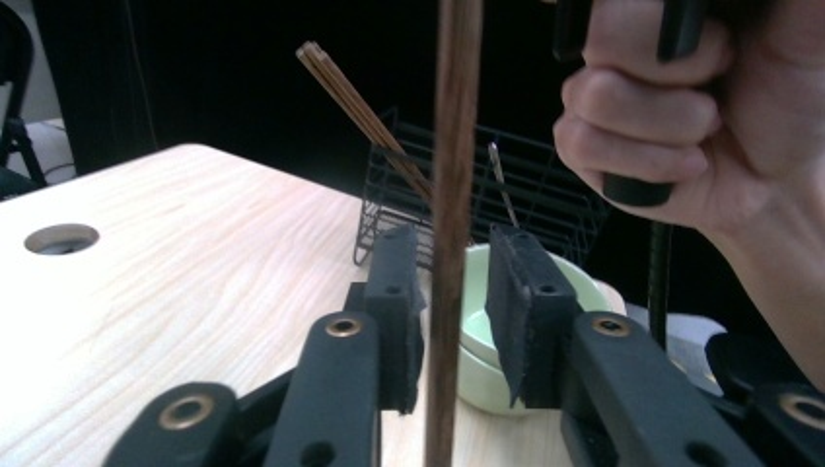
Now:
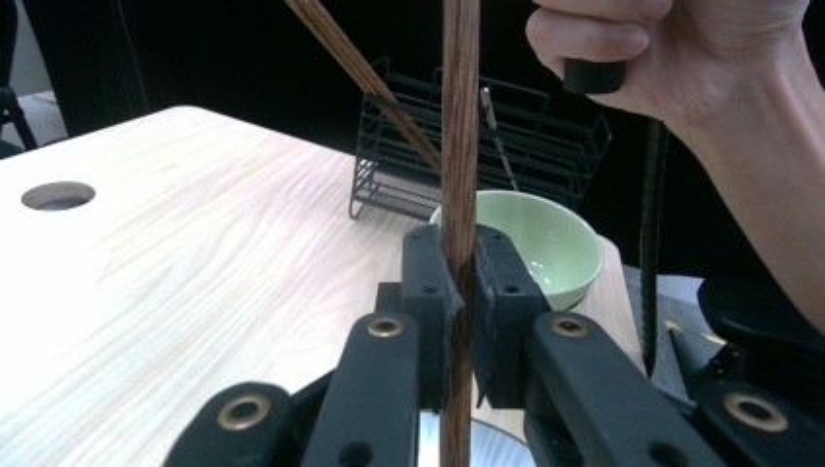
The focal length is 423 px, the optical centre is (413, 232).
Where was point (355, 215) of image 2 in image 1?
[359, 261]
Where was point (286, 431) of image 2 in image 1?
on the gripper
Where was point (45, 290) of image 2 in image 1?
[41, 343]
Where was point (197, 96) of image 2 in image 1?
[205, 132]
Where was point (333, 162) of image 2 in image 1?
[338, 204]
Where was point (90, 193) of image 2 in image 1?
[94, 236]
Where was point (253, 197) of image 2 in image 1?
[257, 241]
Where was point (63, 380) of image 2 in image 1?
[52, 445]
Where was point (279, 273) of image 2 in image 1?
[281, 324]
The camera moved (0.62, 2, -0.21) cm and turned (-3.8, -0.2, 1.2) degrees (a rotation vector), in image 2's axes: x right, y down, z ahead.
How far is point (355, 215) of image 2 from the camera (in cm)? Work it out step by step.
Match in image 1: (359, 261)
Lens distortion: small
Corrected for the turn = (359, 261) rotated by (3.8, 0.2, -1.2) degrees = (361, 234)
Shift in y = 234 − 215 = 19 px
Pixels from centre = 234 − 232 = 2 px
Depth = (focal length × move down − pixels from centre × move ahead) ÷ shift = (423 × 2 − 2 × (-0.21)) ÷ 19 = (846 − (-0.42)) ÷ 19 = 846.42 ÷ 19 = 44.5 cm
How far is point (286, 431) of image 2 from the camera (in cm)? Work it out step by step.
Match in image 1: it moves with the camera, so can't triangulate
Estimated depth ≈ 5.5 cm
